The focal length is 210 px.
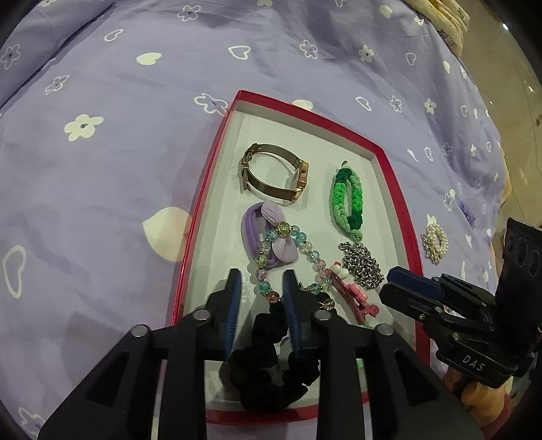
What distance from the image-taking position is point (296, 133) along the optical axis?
0.773ft

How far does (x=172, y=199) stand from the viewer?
14.2 cm

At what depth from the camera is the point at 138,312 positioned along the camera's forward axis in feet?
0.33

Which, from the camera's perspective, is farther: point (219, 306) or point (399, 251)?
point (399, 251)

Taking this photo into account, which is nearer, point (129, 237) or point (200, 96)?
point (129, 237)

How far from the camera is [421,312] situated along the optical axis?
10.3 cm

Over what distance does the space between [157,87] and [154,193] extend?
0.15m

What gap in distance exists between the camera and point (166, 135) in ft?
0.53

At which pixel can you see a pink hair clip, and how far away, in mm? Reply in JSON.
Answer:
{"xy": [352, 298], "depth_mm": 150}

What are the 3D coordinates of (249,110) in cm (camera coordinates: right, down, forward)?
(-1.4, -13.2, 22.1)

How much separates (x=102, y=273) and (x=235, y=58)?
32.8 centimetres

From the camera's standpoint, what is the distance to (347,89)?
1.016ft

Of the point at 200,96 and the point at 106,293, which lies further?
the point at 200,96

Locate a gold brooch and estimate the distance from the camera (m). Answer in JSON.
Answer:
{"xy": [435, 242], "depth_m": 0.233}

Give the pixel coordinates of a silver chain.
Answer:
(362, 266)

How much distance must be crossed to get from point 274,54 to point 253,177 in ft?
0.86

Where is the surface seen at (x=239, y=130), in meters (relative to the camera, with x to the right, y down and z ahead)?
(-0.023, -0.096, 0.204)

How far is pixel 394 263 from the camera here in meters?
0.19

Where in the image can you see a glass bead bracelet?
(306, 252)

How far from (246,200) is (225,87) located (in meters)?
0.17

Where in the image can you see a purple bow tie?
(267,230)

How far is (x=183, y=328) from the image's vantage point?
69 millimetres

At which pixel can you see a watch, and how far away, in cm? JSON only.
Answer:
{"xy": [274, 176], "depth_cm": 18.9}
